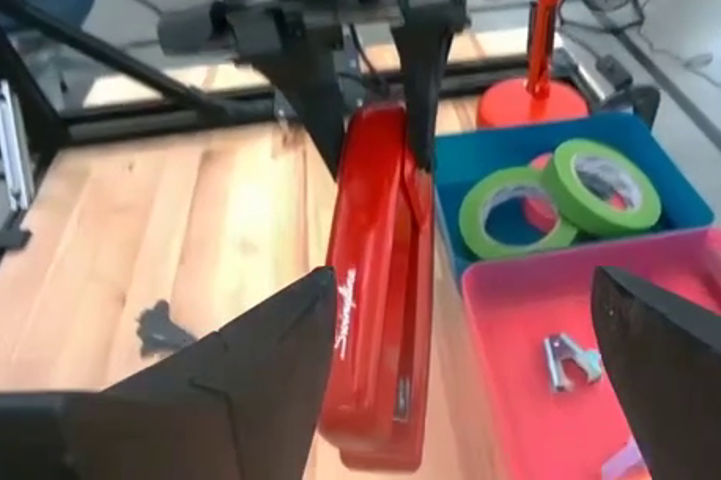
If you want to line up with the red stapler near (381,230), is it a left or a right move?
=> Left.
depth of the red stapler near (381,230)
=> 22.3 centimeters.
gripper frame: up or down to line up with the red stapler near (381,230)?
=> Down.
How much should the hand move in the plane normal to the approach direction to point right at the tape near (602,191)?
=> Right by 16.9 centimeters, down by 11.4 centimeters.
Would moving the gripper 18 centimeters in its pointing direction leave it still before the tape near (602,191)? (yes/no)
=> Yes.
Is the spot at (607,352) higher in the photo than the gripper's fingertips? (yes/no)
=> No.
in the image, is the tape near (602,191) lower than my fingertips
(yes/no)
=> No.
